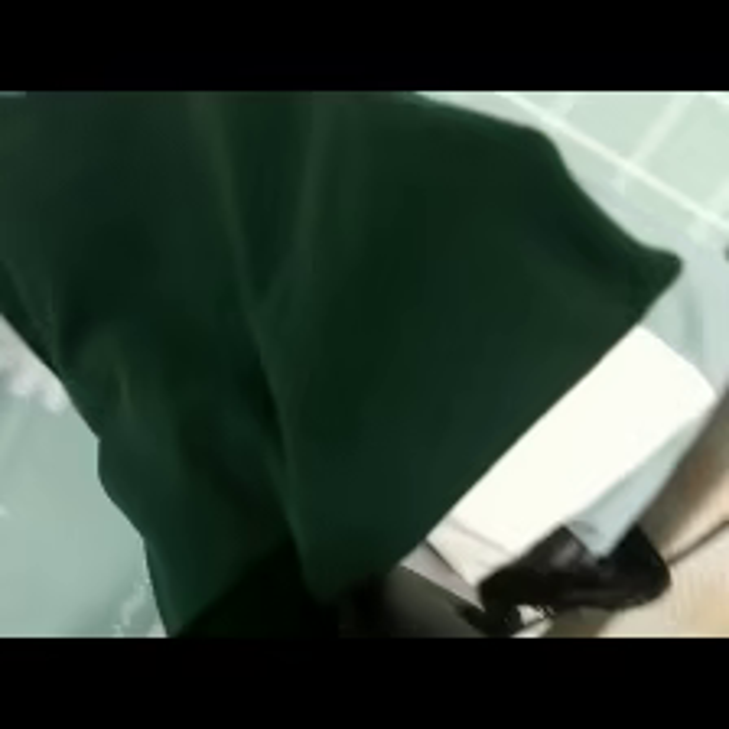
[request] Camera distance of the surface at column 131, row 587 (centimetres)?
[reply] 49.3 centimetres
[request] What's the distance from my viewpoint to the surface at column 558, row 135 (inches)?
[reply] 16.2 inches
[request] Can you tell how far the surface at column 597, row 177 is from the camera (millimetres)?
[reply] 416 millimetres
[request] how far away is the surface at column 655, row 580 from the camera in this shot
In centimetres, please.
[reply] 48.0 centimetres
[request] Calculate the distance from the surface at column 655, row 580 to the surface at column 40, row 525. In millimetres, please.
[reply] 397 millimetres
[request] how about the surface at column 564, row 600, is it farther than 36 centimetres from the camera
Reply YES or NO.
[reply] YES
